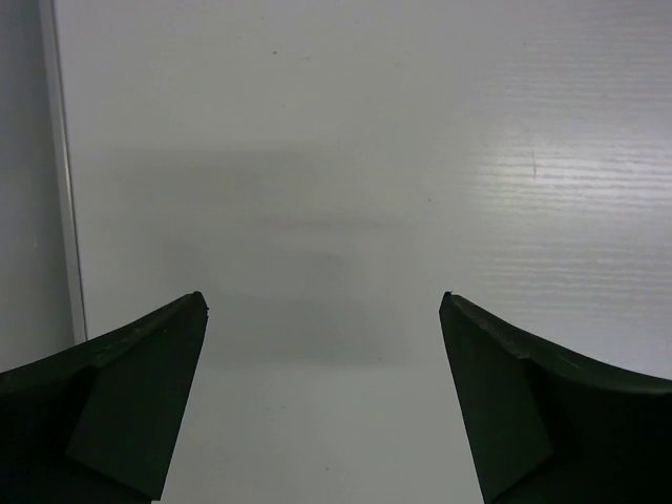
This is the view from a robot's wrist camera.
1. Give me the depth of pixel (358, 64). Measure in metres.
0.23
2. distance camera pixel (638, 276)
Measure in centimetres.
22
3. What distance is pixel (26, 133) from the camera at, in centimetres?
28
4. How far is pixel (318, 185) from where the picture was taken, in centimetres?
24
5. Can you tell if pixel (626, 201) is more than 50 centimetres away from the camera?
No.
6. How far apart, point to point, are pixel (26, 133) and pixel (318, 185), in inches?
8
